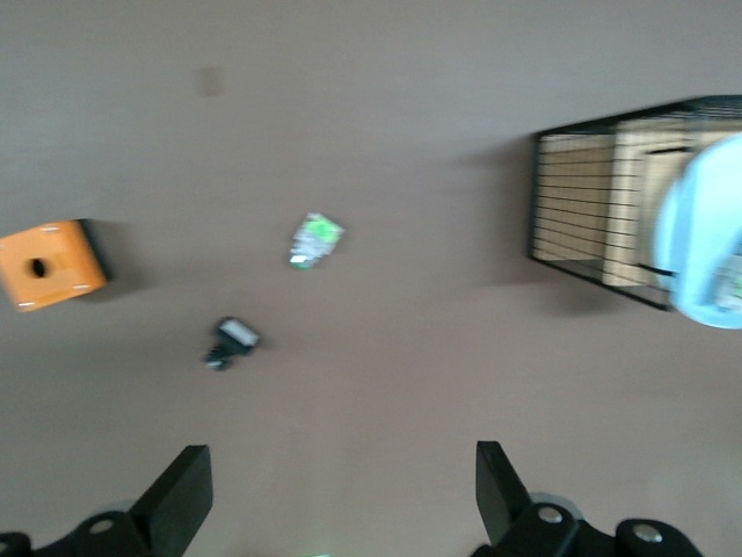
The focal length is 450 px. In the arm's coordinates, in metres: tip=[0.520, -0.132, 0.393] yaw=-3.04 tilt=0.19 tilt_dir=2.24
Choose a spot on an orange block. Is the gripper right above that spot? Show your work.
Orange block: pixel (50, 266)
Where the gripper would land: (332, 255)
Error right in the picture ≈ -0.287 m
Error up in the picture ≈ 0.013 m, after correcting for the viewing angle (in raw pixels, the point is below the landing spot)
Picture right, in the arm's axes = (cos(yaw), sin(yaw)) = (cos(-3.04), sin(-3.04)) = (-0.995, -0.101)
Picture up, in the arm's axes = (-sin(yaw), cos(yaw)) = (0.101, -0.995)
Move = error right · picture right + error up · picture up = -0.287 · (-0.995, -0.101) + 0.013 · (0.101, -0.995) = (0.287, 0.016) m
Goal = tip + move = (0.520, -0.132) + (0.287, 0.016) = (0.807, -0.116) m
Distance to move = √(0.287² + 0.016²) = 0.287 m
Lined up (within 0.02 m)? 0.287 ≥ 0.02, so no
